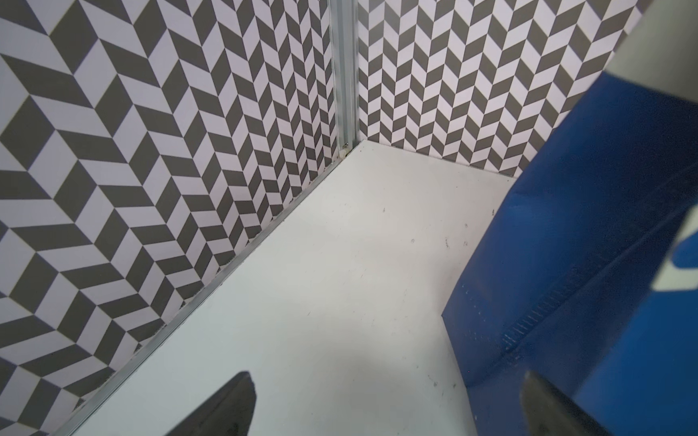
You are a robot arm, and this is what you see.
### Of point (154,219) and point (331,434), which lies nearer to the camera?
point (331,434)

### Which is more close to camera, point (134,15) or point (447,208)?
point (134,15)

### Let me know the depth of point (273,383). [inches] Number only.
8.6

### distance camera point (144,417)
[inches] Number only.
8.5

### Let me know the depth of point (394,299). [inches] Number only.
10.6

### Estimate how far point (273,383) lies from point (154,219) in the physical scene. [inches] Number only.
7.1

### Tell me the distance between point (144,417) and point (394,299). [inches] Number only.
8.6

